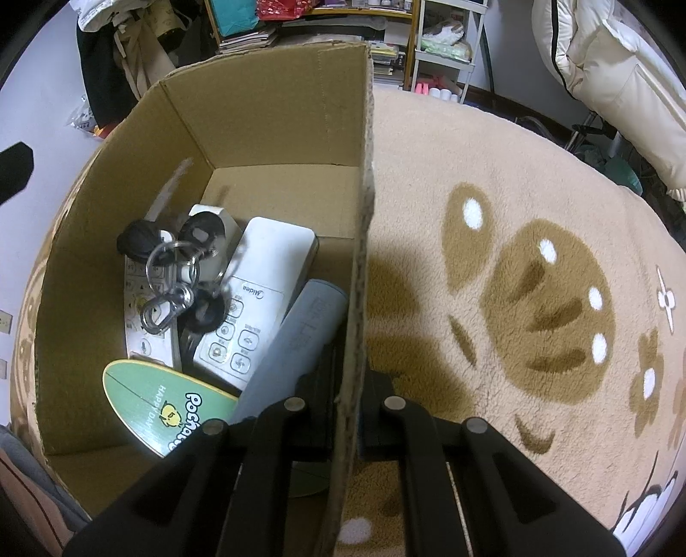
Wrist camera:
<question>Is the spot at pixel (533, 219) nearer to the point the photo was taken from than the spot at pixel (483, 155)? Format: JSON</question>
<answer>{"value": true}</answer>
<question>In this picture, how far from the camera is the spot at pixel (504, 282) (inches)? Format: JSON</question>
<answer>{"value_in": 6.8}</answer>
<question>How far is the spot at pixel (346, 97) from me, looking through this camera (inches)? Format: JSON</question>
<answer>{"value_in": 5.4}</answer>
